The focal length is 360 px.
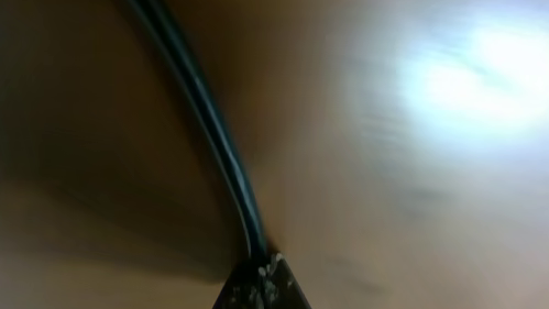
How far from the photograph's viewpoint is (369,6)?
0.188 feet

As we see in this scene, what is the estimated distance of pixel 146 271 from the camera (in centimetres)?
9.8

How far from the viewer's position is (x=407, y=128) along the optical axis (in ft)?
0.232

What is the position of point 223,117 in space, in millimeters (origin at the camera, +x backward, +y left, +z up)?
(-69, 10, 7)

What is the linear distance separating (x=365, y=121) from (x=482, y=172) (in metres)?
0.029

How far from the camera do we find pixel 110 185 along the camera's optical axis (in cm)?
7.9

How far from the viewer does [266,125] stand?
70mm

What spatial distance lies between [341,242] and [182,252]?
0.042 m

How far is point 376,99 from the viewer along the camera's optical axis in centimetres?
6.7

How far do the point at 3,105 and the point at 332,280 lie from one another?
0.292 ft

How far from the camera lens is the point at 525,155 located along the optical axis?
7.5 cm

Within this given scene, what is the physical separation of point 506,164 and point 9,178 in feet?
0.357

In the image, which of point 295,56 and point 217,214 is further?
point 217,214

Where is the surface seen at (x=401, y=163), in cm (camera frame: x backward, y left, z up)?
(-7.5, -2.6, -0.2)

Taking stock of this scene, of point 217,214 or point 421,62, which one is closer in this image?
point 421,62

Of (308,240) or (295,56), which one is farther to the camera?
(308,240)

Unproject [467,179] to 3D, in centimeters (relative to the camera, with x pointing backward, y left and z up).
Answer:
(-7.8, -4.1, -0.5)

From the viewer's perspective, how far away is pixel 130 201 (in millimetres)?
82

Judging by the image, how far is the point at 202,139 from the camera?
7.2cm

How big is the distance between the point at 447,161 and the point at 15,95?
87mm

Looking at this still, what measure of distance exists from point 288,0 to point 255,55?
0.010 metres
